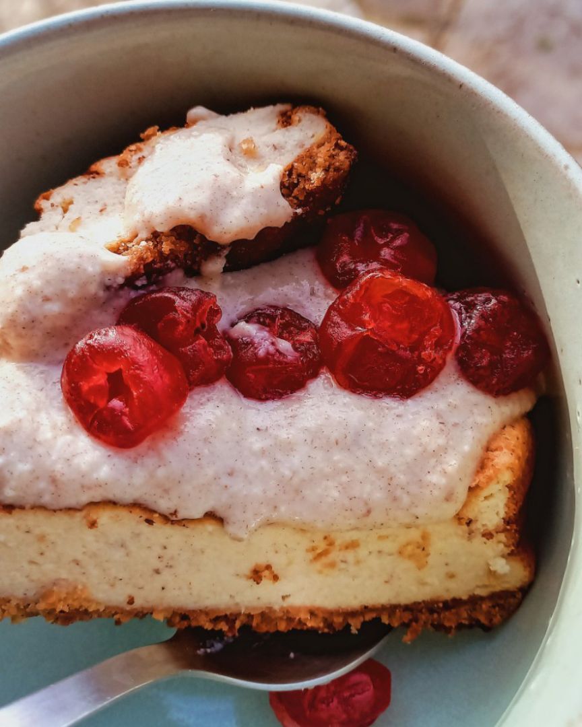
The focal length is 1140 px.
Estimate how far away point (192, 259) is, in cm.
17.3
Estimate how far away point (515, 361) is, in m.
0.17
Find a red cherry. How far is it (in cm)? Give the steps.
Location: (386, 336)
Edge pixels: (322, 351), (453, 320)
Apparent size = sqrt((453 - 322)**2 + (351 - 320)**2) = 135 px
Real size ~ 2.0 cm
Distance from the camera = focal length * real size / apparent size = 1140 * 2.0 / 135 = 16.9 cm
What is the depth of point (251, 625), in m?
0.18
